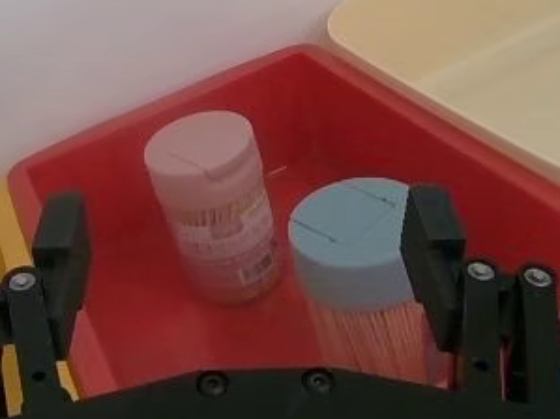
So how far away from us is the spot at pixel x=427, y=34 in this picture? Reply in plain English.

As far as I can tell, the spot at pixel x=427, y=34 is 48.9 cm from the camera.

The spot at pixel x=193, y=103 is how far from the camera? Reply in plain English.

In camera coordinates, the spot at pixel x=193, y=103 has a depth of 40.8 cm.

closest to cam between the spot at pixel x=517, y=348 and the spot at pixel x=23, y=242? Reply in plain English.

Comparing the spot at pixel x=517, y=348 and the spot at pixel x=23, y=242, the smaller distance from the camera belongs to the spot at pixel x=517, y=348.

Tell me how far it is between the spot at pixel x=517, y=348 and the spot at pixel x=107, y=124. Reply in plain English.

Straight-line distance, the spot at pixel x=517, y=348 to the spot at pixel x=107, y=124: 29.5 cm.

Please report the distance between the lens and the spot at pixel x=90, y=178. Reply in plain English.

The image puts the spot at pixel x=90, y=178 at a depth of 39.3 cm.

